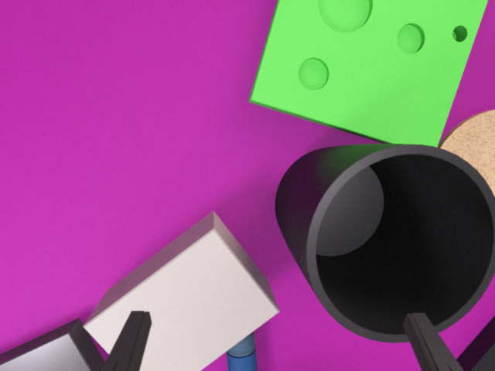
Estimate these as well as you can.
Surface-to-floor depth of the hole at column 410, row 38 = 0.004 m
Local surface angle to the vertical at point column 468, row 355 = 0 deg
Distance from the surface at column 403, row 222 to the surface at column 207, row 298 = 0.113 m
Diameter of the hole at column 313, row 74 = 0.017 m
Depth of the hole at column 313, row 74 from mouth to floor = 0.004 m
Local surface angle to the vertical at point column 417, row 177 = 2 deg
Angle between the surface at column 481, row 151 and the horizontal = 0 deg
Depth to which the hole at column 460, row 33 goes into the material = 0.009 m
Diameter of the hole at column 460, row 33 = 0.009 m
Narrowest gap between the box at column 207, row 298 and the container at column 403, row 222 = 0.021 m
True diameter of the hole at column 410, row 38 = 0.016 m
